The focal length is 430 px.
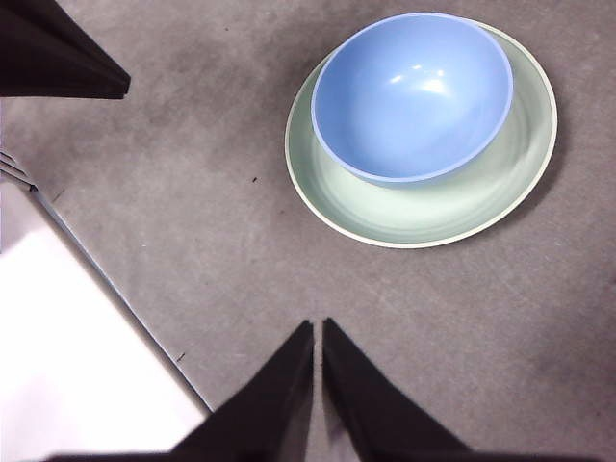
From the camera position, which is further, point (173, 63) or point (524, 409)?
point (173, 63)

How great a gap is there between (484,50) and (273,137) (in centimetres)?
18.3

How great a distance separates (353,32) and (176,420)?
36.5cm

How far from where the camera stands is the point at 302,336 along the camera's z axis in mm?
109

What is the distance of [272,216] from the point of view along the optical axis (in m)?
0.366

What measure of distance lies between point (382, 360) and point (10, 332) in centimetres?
33.6

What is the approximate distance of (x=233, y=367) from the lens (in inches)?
13.00

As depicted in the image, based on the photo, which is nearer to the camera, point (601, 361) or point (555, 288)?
point (601, 361)

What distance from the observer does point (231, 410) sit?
0.254 ft

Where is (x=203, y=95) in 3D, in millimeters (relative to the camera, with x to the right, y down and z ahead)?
(-111, -132, 429)

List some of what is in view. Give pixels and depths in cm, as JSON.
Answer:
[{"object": "bowl", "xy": [413, 96], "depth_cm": 35.4}]

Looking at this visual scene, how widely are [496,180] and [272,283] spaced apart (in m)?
0.185

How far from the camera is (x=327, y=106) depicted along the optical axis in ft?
1.085

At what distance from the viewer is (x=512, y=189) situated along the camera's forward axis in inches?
12.10

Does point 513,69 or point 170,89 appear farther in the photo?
point 170,89

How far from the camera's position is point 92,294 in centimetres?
38.4

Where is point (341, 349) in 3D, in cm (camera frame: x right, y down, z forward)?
(0.6, 2.8, 10.1)

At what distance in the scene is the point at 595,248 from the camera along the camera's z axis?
0.948 ft
